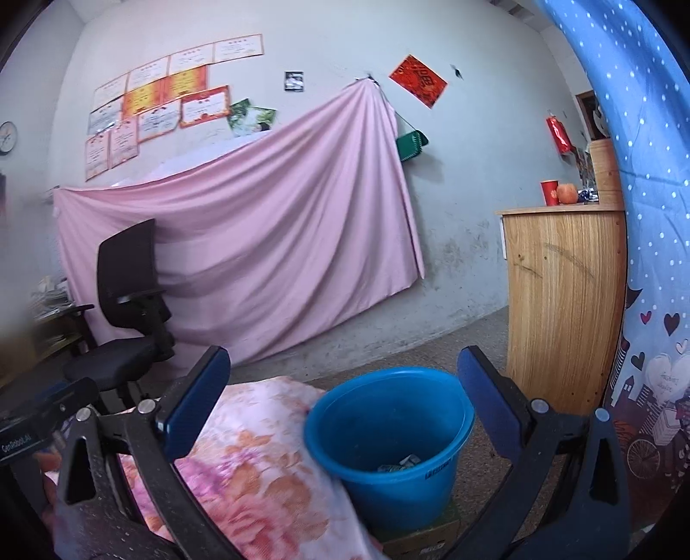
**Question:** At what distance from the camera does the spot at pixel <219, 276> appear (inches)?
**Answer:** It's about 43.9 inches away.

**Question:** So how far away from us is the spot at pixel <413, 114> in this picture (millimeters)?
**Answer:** Roughly 1318 millimeters.

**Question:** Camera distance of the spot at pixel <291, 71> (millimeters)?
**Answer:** Approximately 1126 millimeters.

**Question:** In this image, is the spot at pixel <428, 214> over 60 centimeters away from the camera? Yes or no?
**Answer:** yes

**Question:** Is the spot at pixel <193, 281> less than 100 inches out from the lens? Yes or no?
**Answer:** yes

